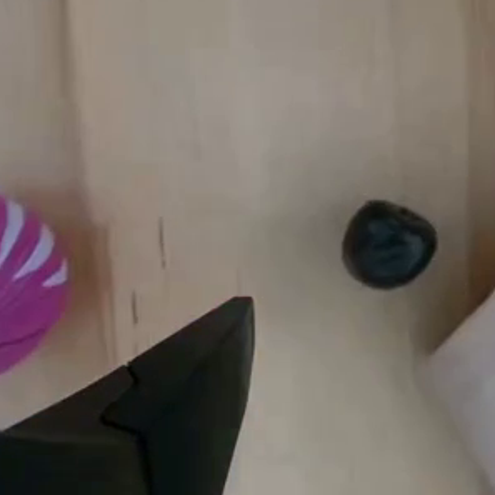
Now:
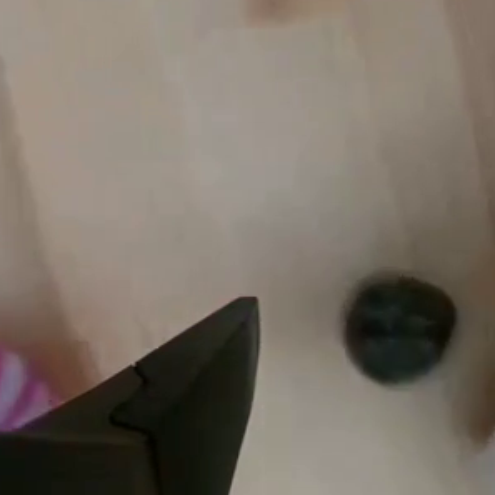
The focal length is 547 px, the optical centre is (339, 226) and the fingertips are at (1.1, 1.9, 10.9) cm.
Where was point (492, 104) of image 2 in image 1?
[485, 84]
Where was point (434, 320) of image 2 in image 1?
[423, 240]
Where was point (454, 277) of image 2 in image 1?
[433, 210]
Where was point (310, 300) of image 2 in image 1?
[314, 216]
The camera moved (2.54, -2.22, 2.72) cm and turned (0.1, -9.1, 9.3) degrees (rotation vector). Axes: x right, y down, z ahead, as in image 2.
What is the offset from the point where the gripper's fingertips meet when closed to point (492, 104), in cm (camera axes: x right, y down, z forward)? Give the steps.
Match in image 1: (485, 84)
Lens distortion: small
With the camera's turn undone = (485, 84) rotated by (-0.1, 9.1, -9.3) degrees = (556, 47)
Shift in x = 556 - 492 = 64 px
Pixels from centre = 556 - 339 = 217 px
Depth = (focal length * move right - pixels from centre * move ahead) / shift = (547 * 2.54 - 217 * 2.72) / 64 = (1389.38 - 590.24) / 64 = 799.14 / 64 = 12.5 cm
Right of the camera = (x - centre x) * depth / focal length = (492 - 339) * 12.5 / 547 = 3.5 cm
Down from the camera = (y - centre y) * depth / focal length = (104 - 226) * 12.5 / 547 = -2.8 cm
Offset = (right, down, depth) - fingertips = (3.5, -2.8, 12.5) - (1.1, 1.9, 10.9) = (2.4, -4.7, 1.6) cm
If I closed now, would that point be between the fingertips? no
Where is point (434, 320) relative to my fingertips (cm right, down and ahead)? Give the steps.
Match in image 1: (423, 240)
Lens distortion: small
With the camera's turn undone = (423, 240) rotated by (-0.1, 9.1, -9.3) degrees = (516, 220)
Shift in y = 220 - 320 = -100 px
Pixels from centre = 220 - 226 = -6 px
Depth = (focal length * move down - pixels from centre * move ahead) / shift = (547 * (-2.22) - (-6) * 2.72) / (-100) = (-1214.34 - (-16.32)) / (-100) = -1198.02 / (-100) = 12.0 cm
Right of the camera = (x - centre x) * depth / focal length = (434 - 339) * 12.0 / 547 = 2.1 cm
Down from the camera = (y - centre y) * depth / focal length = (320 - 226) * 12.0 / 547 = 2.1 cm
Offset = (right, down, depth) - fingertips = (2.1, 2.1, 12.0) - (1.1, 1.9, 10.9) = (1.0, 0.2, 1.1) cm
If I closed now, would that point be between the fingertips? maybe
